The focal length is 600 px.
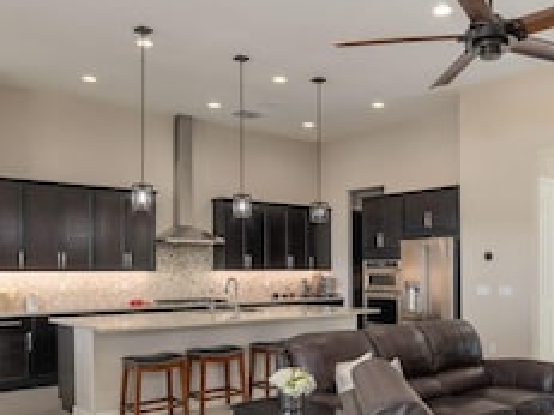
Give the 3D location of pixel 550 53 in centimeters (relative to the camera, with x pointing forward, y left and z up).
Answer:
(341, -159, 87)

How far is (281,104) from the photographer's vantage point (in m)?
8.24

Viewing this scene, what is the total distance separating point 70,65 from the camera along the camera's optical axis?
278 inches

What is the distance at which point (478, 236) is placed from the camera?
24.0 ft

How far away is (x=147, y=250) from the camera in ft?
28.0

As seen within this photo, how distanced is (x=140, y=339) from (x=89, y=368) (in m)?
0.50

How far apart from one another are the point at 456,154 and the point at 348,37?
3070 millimetres

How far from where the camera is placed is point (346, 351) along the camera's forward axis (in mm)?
3853

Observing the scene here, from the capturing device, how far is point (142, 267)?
8.51m

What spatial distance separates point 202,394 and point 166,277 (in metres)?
3.58

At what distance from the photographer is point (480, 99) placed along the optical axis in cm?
735

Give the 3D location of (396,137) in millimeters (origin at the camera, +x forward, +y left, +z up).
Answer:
(9174, -1885, 1010)

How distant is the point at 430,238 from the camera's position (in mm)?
8111

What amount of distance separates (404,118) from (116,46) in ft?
14.2

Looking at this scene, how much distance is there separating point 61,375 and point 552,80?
600 centimetres

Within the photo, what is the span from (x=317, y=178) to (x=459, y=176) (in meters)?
3.14

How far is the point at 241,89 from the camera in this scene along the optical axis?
7.62 meters

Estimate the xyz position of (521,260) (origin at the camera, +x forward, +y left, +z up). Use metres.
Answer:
(6.80, -2.92, -0.64)

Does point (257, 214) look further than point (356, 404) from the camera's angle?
Yes
